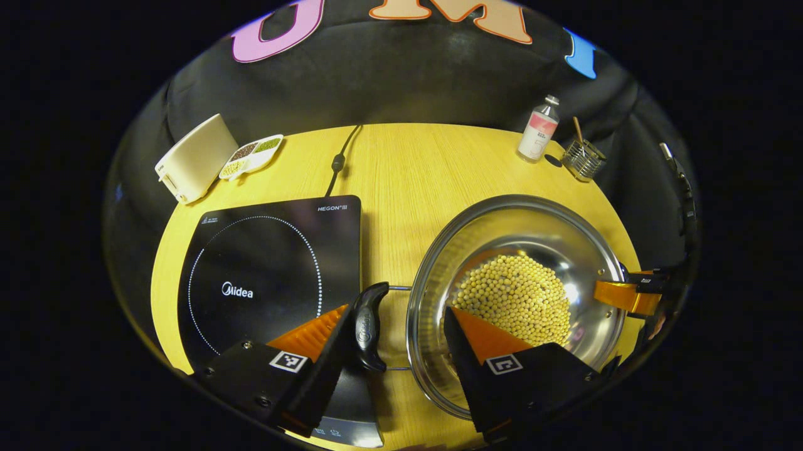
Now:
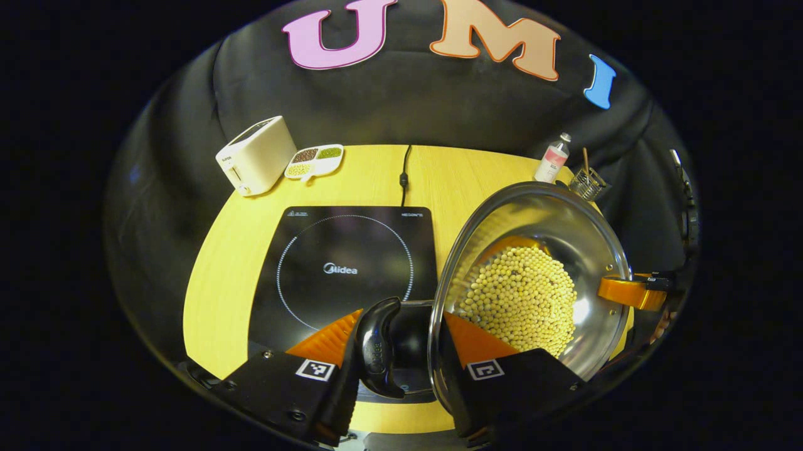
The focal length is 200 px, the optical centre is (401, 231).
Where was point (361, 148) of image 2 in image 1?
[304, 135]
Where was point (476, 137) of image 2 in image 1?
[441, 110]
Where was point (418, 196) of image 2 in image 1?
[358, 182]
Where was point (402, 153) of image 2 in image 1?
[347, 135]
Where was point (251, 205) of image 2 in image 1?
[189, 213]
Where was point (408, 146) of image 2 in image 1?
[357, 127]
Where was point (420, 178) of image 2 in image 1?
[364, 161]
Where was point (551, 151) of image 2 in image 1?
[537, 116]
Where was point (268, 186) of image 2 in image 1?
[203, 191]
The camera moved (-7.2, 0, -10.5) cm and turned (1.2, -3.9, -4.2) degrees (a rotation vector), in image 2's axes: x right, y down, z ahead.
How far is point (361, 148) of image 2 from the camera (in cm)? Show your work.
Same point in image 1: (304, 135)
Lens distortion: too large to triangulate
Depth by eye ~ 52.3 cm
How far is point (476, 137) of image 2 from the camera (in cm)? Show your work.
Same point in image 1: (441, 110)
Lens distortion: too large to triangulate
Depth by eye ~ 48.6 cm
